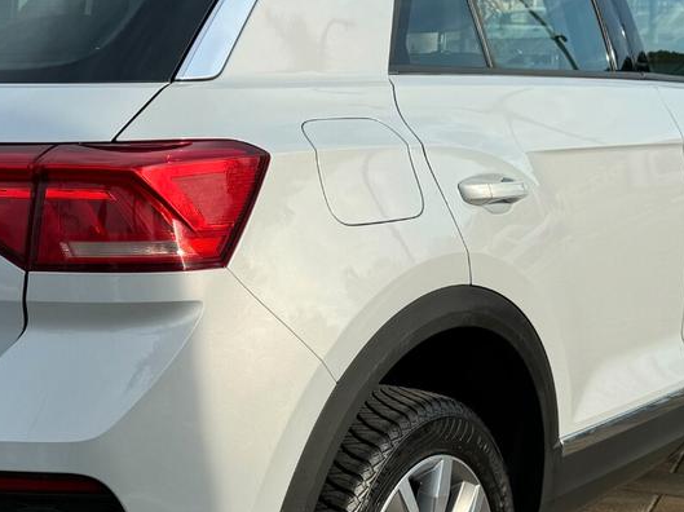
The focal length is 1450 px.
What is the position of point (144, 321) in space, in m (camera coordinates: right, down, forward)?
(-0.27, 0.09, 1.98)

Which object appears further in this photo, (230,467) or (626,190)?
(626,190)

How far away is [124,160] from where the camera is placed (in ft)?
6.54

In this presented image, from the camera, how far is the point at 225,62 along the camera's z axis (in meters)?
2.22

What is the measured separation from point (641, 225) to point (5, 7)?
1.51m

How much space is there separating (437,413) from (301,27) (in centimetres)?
68

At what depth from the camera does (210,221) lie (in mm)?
2042

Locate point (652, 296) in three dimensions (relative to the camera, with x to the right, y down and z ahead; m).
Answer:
(0.68, 0.09, 3.28)

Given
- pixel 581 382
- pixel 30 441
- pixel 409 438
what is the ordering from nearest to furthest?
pixel 30 441, pixel 409 438, pixel 581 382

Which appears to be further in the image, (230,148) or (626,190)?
(626,190)

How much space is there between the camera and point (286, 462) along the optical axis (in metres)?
2.14

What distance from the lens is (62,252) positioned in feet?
6.45

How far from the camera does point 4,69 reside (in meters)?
2.19

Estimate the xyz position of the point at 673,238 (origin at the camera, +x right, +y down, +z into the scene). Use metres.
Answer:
(0.73, -0.04, 3.35)

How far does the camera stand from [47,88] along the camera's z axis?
2.11m

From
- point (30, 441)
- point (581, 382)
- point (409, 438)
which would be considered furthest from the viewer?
point (581, 382)

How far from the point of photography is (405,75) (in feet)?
8.54

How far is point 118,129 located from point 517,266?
96 cm

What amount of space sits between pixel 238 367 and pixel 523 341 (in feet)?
2.77

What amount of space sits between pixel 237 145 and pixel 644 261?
4.53 ft

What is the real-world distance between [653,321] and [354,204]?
1230 millimetres

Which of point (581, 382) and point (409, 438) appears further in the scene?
point (581, 382)

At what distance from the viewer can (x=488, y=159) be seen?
2.67 meters
